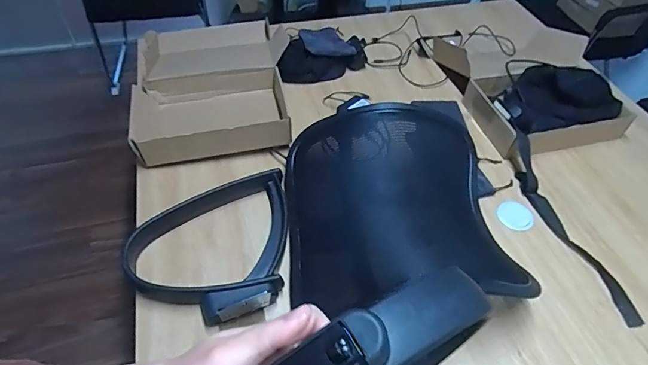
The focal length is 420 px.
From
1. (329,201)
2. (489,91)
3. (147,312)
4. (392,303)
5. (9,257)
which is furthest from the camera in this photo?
(9,257)

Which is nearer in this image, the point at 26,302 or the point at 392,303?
the point at 392,303

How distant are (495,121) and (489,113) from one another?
30mm

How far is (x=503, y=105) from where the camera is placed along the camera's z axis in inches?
39.20

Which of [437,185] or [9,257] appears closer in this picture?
[437,185]

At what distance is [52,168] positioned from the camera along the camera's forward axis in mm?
1920

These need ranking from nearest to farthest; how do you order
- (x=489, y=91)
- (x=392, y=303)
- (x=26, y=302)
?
1. (x=392, y=303)
2. (x=489, y=91)
3. (x=26, y=302)

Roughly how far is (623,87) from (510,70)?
1.59 metres

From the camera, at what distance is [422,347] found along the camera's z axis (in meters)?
0.29

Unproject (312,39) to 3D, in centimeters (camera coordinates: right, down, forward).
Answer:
(-3.3, -39.8, 117.1)

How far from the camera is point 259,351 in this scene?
9.77 inches

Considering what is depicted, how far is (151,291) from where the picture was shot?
66.8cm

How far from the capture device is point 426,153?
2.765ft

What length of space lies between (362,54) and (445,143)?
42.5 cm

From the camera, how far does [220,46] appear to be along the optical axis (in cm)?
115.7

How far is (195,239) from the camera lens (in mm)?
769

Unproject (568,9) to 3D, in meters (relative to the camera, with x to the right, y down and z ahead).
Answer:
(1.207, -0.852, 2.072)

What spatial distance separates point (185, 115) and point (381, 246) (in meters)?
0.60

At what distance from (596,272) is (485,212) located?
0.694 feet

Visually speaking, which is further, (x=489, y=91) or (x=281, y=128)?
(x=489, y=91)

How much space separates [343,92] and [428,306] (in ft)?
2.70

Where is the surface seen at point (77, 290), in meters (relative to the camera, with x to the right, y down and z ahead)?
(-0.899, 0.394, 1.530)

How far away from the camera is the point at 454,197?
2.574ft
